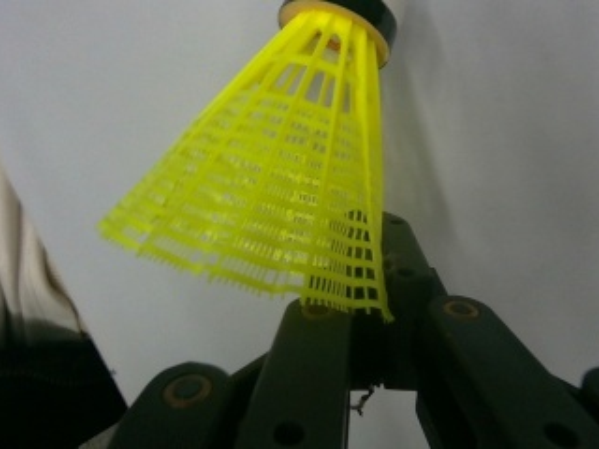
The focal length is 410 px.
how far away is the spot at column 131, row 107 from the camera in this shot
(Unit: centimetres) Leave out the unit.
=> 13.5
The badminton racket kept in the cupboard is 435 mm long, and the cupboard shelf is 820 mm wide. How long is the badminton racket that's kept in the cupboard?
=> 435 mm long
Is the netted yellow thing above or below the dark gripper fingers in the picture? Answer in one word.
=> Above
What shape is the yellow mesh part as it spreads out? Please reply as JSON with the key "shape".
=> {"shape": "cone"}
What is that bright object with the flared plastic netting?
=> It is a shuttlecock used for playing badminton.
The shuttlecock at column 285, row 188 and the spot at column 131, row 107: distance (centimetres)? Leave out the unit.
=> 8.8
